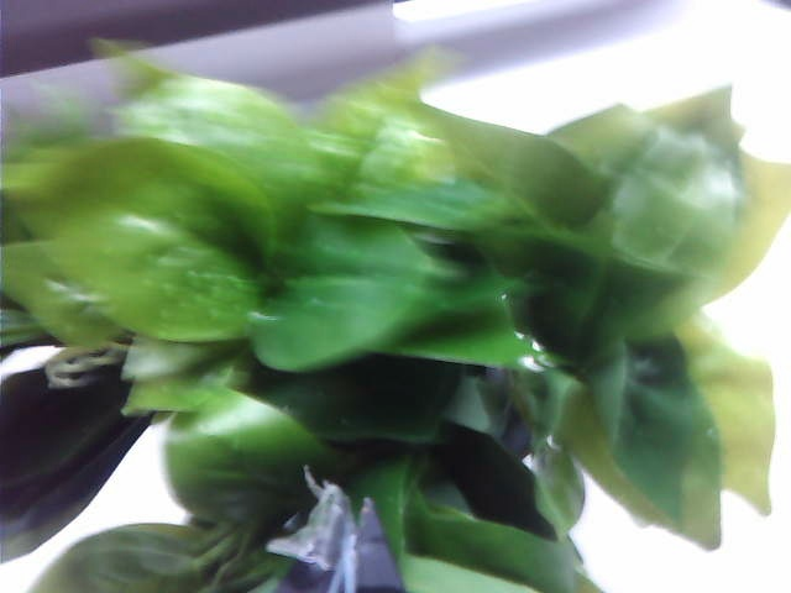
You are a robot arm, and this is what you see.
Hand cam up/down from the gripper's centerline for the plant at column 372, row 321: Up.
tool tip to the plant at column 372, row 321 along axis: 1.5 in.
